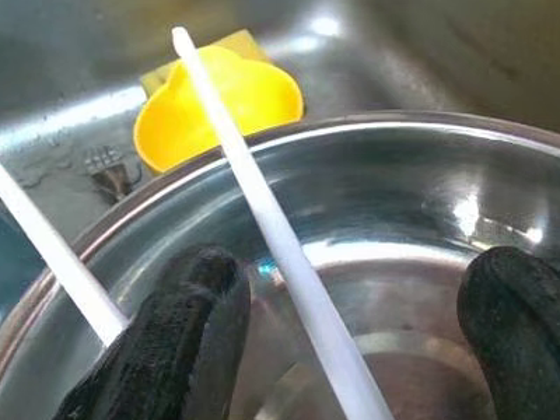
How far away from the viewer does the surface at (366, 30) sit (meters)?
Around 0.445 meters.
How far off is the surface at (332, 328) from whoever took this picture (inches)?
The depth is 4.2 inches.
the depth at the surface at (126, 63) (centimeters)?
Somewhere near 43.6 centimeters.
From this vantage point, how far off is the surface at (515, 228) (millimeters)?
Looks like 131 millimeters.
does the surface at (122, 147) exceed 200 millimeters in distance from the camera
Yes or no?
yes
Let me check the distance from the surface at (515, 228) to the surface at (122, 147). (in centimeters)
Close to 35.0 centimeters.
